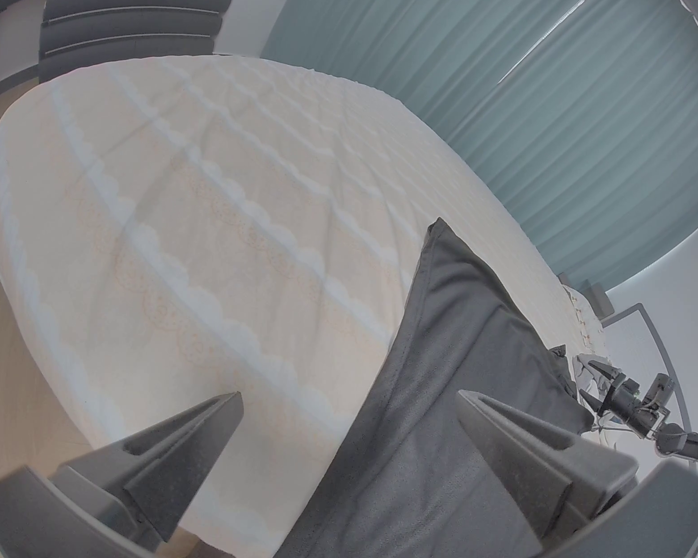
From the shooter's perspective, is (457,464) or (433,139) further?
(433,139)

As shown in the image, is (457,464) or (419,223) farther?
(419,223)

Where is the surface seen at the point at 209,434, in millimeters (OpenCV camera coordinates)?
(-49, 55, 64)

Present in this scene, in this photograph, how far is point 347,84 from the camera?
2.029 ft

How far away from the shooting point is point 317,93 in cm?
40.6

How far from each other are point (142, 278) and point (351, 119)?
1.535 ft

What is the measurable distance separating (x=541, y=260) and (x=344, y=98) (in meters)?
1.245

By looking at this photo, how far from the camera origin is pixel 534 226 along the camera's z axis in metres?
1.318

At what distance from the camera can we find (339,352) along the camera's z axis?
151 mm

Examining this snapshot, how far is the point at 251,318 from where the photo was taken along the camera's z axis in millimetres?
129

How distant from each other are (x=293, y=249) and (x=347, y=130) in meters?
0.309

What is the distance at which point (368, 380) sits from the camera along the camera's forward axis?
0.152m

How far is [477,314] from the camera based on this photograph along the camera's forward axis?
26.9 cm

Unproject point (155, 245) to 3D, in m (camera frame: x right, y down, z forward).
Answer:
(-0.116, -0.021, 0.114)

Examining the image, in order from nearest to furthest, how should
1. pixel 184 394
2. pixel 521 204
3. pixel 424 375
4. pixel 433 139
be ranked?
pixel 184 394 → pixel 424 375 → pixel 433 139 → pixel 521 204

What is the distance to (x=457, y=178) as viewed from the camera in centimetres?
67.3

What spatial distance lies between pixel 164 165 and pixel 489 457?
0.834 ft

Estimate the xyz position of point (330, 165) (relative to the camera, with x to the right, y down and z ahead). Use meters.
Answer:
(-0.022, -0.138, 0.264)

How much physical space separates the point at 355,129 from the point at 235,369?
17.11 inches

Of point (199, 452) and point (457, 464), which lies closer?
point (199, 452)

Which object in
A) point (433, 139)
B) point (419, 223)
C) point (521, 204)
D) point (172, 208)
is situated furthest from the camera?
point (521, 204)

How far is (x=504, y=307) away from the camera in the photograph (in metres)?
0.337

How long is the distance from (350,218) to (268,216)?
8.7 cm
